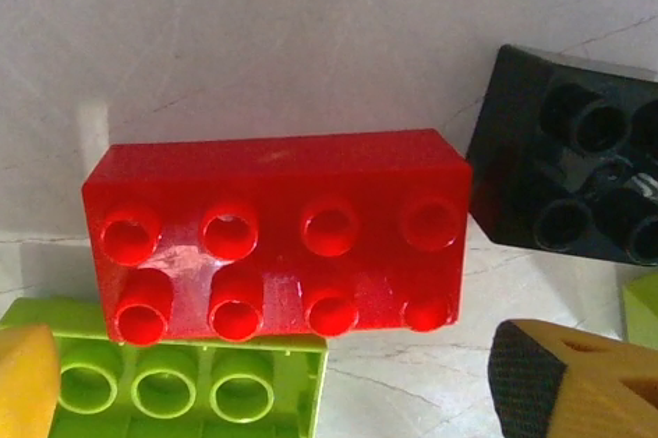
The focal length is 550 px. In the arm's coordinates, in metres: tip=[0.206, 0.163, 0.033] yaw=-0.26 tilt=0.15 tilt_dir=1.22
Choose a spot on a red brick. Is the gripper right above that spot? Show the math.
Red brick: at (278, 236)
Where the gripper would land: (275, 335)
Offset right in the picture ≈ 0.001 m
Offset up in the picture ≈ 0.019 m
Picture right, in the arm's axes = (cos(yaw), sin(yaw)) = (cos(-0.26), sin(-0.26)) = (0.966, -0.257)
Picture up, in the arm's axes = (-sin(yaw), cos(yaw)) = (0.257, 0.966)
Move = offset right × picture right + offset up × picture up = 0.001 × (0.966, -0.257) + 0.019 × (0.257, 0.966) = (0.006, 0.018) m
Target = tip + move = (0.206, 0.163) + (0.006, 0.018) = (0.212, 0.181) m
Length of the move = √(0.006² + 0.018²) = 0.019 m
Lined up (within 0.02 m)? 0.019 < 0.02, so yes
